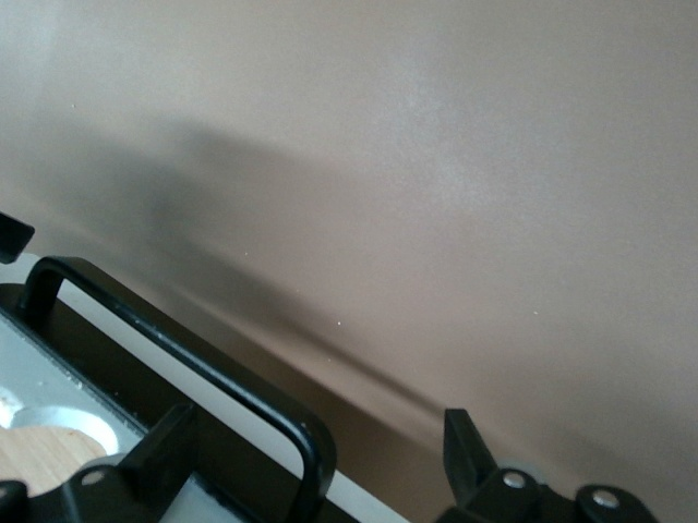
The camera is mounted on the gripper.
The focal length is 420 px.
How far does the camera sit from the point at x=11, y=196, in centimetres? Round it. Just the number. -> 46
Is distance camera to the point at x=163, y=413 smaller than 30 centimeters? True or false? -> true
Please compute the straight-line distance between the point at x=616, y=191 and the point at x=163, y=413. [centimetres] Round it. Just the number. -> 25
